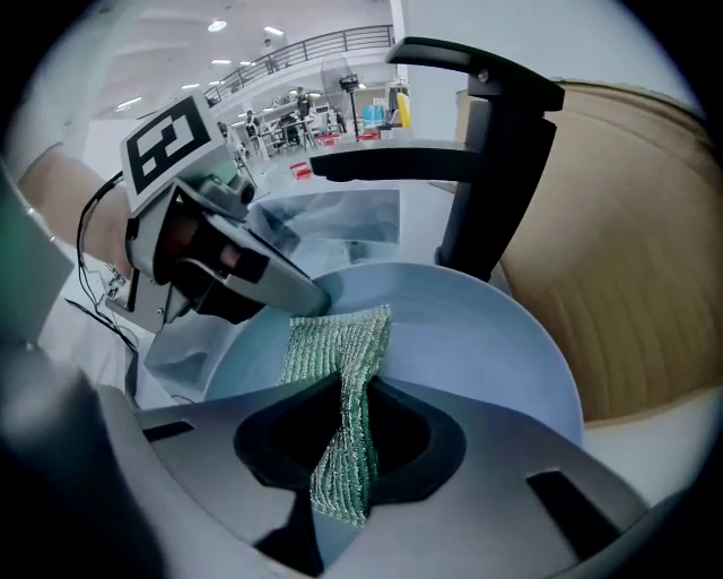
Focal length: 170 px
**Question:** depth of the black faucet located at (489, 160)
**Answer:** 2.9 in

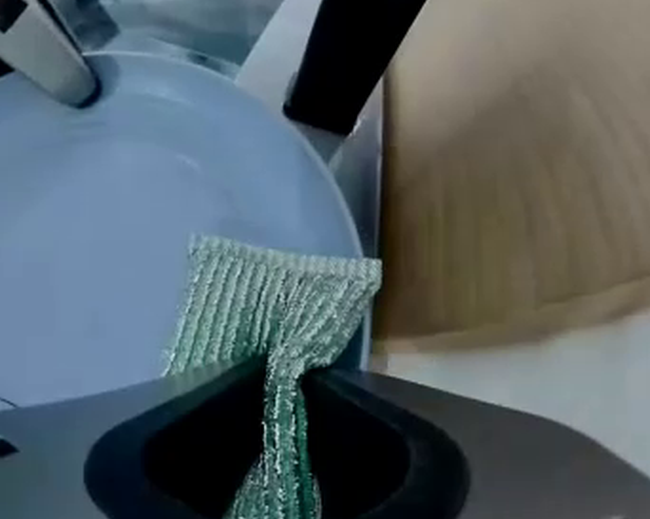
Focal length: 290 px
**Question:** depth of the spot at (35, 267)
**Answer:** 4.4 in

